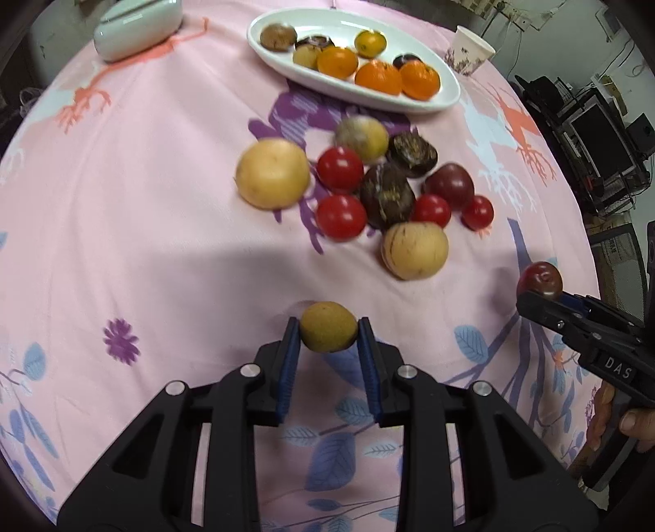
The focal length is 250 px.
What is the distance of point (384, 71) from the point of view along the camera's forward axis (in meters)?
0.173

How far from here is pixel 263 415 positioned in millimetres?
65

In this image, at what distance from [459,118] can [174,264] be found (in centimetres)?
33.2

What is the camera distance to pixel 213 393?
70 millimetres

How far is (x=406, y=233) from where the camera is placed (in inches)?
5.28

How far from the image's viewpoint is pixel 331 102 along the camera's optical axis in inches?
7.74

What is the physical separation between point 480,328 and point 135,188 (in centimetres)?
27.9

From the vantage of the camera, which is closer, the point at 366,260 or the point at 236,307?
the point at 236,307

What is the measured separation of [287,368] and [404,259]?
85 millimetres

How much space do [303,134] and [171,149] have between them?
104 mm

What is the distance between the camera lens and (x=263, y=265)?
0.144 m

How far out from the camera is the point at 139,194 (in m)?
0.134

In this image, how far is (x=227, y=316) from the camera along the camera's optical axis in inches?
5.15

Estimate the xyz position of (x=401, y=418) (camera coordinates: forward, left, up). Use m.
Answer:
(0.065, -0.023, -0.049)

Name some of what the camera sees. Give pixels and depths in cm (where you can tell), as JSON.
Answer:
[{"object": "white lidded dish", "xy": [136, 29]}, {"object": "small yellow-brown fruit", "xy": [328, 326], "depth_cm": 10.9}, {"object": "white oval plate", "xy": [443, 77], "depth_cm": 23.6}, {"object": "plum", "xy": [540, 279], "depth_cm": 12.8}]

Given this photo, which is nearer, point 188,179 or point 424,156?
point 188,179

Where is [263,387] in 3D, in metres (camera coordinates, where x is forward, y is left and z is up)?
(0.074, 0.021, -0.042)

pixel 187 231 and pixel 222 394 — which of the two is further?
pixel 187 231
